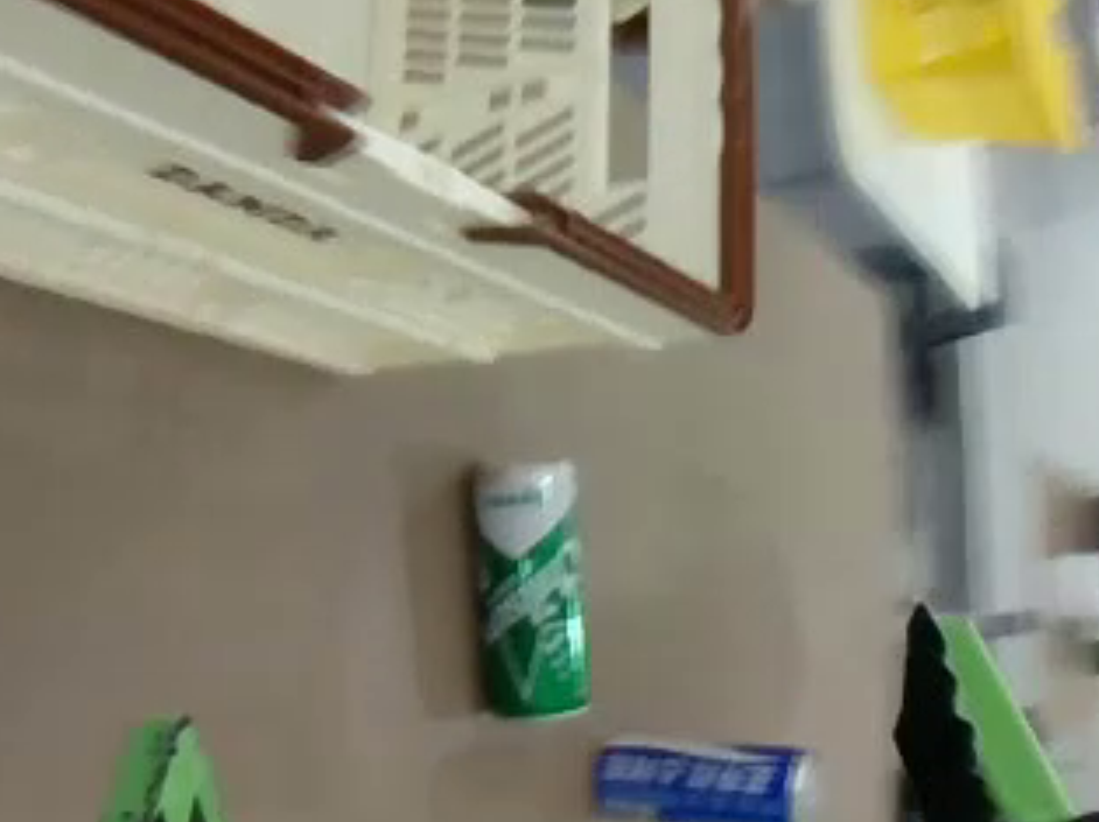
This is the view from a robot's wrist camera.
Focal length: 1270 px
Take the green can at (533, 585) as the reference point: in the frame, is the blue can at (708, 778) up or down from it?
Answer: Down.
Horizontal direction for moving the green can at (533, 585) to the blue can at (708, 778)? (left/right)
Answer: Right.
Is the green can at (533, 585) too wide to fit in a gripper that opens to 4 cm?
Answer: Yep.
